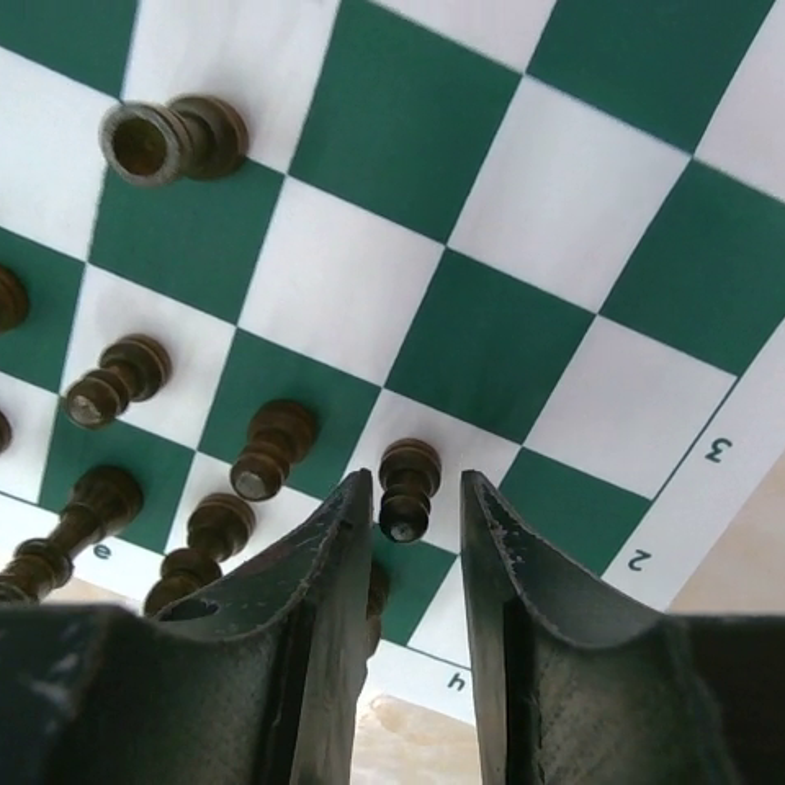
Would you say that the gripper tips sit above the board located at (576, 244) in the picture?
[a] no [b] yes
[a] no
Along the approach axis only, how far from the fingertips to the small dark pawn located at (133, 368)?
0.7 inches.
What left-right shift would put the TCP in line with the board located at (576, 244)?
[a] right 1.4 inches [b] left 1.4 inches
[a] right 1.4 inches
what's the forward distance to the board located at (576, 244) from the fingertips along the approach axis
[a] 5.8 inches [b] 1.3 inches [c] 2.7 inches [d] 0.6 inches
[b] 1.3 inches
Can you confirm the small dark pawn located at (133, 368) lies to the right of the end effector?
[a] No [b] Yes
[a] No
